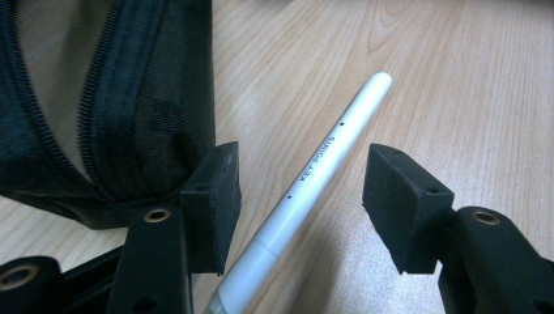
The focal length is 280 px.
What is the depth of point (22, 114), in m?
0.072
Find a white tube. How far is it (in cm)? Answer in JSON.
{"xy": [243, 280], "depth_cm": 10.4}
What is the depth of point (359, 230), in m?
0.124
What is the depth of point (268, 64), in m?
0.175
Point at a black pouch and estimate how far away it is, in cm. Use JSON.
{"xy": [114, 88], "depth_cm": 7.7}
